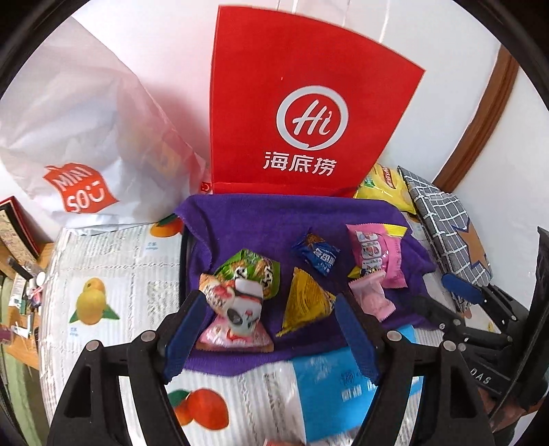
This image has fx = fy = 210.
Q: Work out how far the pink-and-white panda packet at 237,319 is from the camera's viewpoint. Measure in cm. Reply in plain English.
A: Measured from the camera, the pink-and-white panda packet at 237,319 is 16.3cm away.
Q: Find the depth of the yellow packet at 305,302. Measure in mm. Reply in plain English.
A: In this image, the depth of the yellow packet at 305,302 is roughly 201mm.
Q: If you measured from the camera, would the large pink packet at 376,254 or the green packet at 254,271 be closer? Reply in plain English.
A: The nearer to the camera, of the large pink packet at 376,254 and the green packet at 254,271, is the green packet.
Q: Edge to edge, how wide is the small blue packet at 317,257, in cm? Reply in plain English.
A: A gripper closing on the small blue packet at 317,257 needs an opening of about 5.4cm.
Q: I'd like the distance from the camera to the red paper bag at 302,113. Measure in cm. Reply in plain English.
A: The red paper bag at 302,113 is at a depth of 19.9cm.
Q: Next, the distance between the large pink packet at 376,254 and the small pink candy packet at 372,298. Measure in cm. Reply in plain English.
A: The large pink packet at 376,254 and the small pink candy packet at 372,298 sit about 5.6cm from each other.
